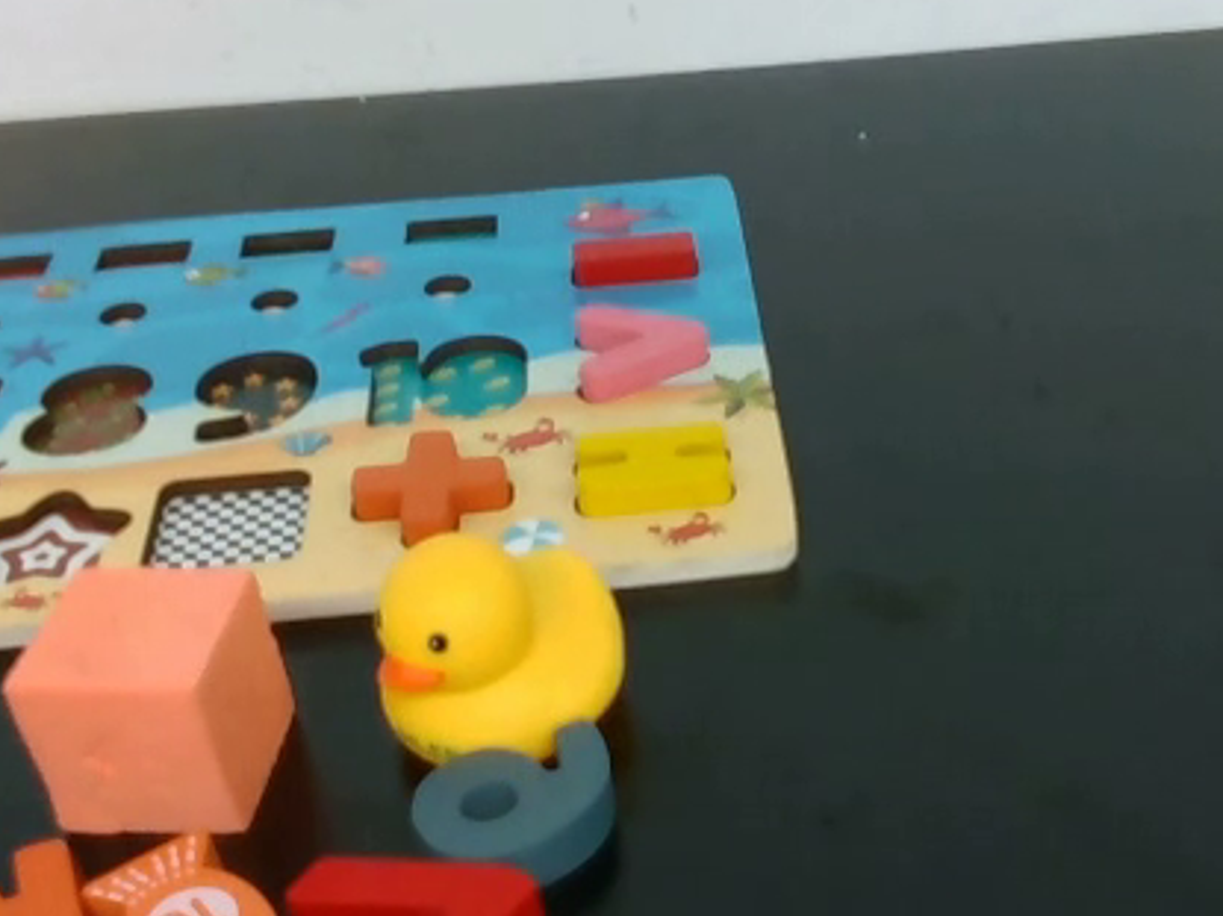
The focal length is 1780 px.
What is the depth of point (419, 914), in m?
0.27
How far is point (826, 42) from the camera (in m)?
0.54
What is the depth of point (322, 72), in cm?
54.6
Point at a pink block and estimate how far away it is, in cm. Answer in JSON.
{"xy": [638, 346], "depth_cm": 40.9}
